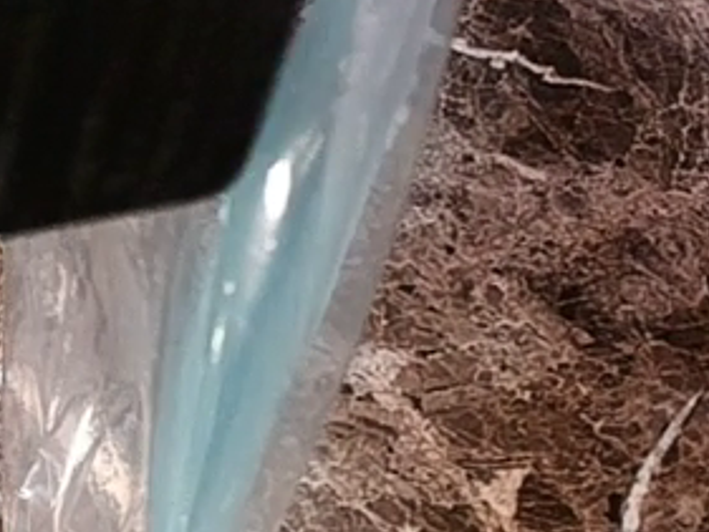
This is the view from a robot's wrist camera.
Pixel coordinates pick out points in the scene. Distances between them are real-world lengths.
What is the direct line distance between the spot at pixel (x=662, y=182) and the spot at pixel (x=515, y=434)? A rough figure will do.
3 inches.

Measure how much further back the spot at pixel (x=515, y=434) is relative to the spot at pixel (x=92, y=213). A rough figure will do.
8 inches.

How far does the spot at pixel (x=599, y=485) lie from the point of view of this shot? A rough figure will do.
10 inches.

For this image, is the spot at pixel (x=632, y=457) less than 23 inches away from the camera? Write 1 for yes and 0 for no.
1

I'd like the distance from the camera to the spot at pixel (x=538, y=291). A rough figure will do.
10 inches.

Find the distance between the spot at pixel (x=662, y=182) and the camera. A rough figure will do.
10 inches.

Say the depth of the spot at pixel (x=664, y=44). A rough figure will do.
10 inches.

